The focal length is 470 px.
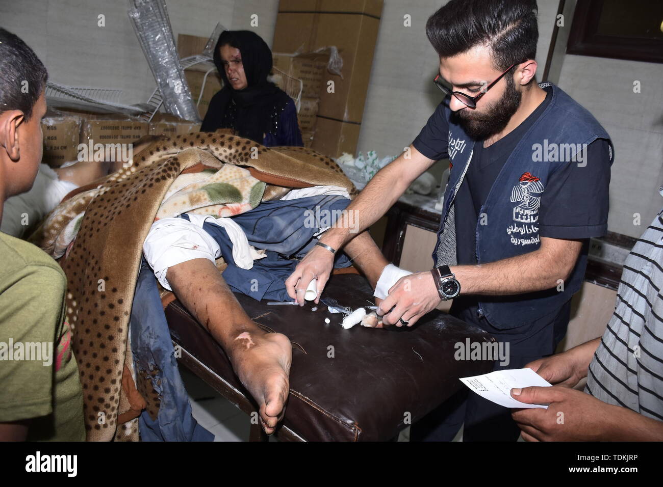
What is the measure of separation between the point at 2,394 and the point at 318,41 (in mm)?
3269

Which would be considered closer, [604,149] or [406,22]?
[604,149]

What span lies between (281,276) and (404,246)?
1352mm

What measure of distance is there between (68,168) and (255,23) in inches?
98.2

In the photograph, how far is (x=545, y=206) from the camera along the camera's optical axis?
4.52 feet

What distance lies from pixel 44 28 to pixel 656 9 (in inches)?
139

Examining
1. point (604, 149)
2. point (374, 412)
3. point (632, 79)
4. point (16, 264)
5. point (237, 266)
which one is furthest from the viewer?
point (632, 79)

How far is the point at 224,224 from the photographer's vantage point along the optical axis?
166 cm

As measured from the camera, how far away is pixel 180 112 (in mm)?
3281

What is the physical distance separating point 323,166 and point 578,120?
3.25 feet

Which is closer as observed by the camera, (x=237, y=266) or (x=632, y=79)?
(x=237, y=266)

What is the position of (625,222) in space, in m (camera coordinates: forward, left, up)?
(2.65, -1.65, 0.12)

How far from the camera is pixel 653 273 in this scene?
3.29ft

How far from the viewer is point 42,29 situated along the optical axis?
294cm

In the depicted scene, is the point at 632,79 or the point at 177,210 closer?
the point at 177,210

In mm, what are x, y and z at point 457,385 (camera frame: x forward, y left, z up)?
(1375, -367, -414)

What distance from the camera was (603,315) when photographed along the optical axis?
2205 millimetres

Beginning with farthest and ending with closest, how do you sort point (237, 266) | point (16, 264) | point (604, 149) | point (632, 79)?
point (632, 79) > point (237, 266) > point (604, 149) > point (16, 264)

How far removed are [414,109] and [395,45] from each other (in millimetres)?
503

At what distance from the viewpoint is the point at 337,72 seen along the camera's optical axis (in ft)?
11.2

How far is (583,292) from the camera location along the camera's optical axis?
2.26 meters

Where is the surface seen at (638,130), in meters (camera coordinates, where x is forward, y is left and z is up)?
(2.55, -1.65, 0.61)

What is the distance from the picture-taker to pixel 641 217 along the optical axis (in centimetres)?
260
